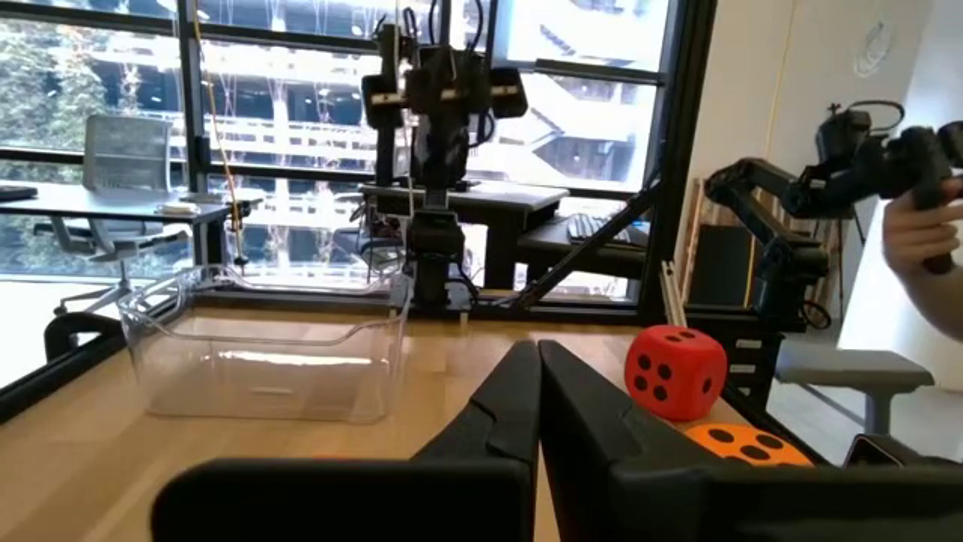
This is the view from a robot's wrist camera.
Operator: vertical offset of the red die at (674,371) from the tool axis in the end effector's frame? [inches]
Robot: down by 8.1
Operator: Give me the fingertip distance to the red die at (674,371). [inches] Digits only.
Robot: 17.3
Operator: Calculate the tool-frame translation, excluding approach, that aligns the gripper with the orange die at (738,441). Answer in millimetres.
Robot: right by 164, down by 167
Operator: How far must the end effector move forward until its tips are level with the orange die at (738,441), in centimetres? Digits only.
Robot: 18.1
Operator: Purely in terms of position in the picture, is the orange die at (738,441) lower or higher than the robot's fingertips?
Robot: lower
